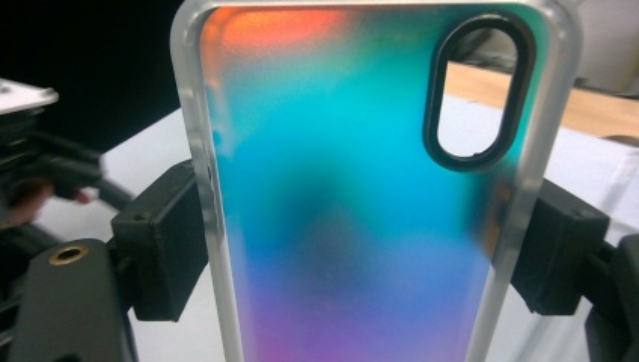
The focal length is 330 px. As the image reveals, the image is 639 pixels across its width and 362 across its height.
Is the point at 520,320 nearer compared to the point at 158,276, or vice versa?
the point at 158,276

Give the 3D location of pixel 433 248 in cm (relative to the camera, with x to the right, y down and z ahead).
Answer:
(2.9, 1.7, 8.3)

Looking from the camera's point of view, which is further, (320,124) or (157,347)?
(157,347)

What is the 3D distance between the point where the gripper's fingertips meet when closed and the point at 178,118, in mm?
498

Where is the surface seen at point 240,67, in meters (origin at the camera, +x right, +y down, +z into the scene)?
(-0.017, -0.024, 0.069)

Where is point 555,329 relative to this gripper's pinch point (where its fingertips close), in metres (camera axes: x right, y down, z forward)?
(0.149, 0.093, 0.104)

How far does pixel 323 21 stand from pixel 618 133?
418 mm

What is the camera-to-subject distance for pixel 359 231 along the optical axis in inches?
3.26

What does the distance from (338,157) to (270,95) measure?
0.067 feet

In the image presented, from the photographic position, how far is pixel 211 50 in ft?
0.224

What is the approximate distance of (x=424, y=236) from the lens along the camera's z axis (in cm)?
8.2

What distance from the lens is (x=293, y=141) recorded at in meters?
0.075

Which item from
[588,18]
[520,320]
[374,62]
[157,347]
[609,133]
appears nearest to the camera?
[374,62]

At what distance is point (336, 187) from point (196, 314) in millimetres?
265

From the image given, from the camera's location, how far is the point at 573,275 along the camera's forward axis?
0.075 metres

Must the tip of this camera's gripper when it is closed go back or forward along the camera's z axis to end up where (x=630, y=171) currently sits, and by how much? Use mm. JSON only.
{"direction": "forward", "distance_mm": 172}

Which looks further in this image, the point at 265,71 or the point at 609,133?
the point at 609,133

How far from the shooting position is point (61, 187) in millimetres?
292

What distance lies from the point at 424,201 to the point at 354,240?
20mm

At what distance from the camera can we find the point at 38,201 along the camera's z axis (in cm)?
29.1

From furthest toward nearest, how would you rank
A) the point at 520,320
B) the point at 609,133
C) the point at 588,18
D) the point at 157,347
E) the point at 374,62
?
the point at 588,18
the point at 609,133
the point at 157,347
the point at 520,320
the point at 374,62

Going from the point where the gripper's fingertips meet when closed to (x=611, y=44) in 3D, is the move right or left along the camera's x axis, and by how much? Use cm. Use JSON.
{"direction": "right", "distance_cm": 133.8}

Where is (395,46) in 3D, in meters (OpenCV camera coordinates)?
(0.016, -0.027, 0.066)

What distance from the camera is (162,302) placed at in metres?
0.074

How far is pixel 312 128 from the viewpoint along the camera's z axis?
7.4cm
